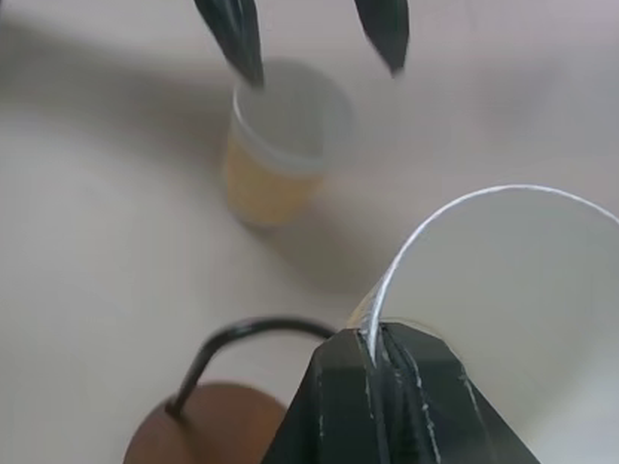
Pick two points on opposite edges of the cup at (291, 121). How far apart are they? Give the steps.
True size ≈ 10.0 cm
Opposite edges: (277, 225), (300, 63)
Size in the image = √((300 - 277)² + (225 - 63)²) = 164 px
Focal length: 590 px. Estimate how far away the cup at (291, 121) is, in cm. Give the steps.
Depth = focal length × true size / size in the image = 590 × 10.0 / 164 = 36.0 cm
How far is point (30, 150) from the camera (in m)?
0.353
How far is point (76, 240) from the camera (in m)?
0.340
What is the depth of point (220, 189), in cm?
38.7
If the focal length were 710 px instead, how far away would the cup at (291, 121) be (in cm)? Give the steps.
Depth = focal length × true size / size in the image = 710 × 10.0 / 164 = 43.3 cm
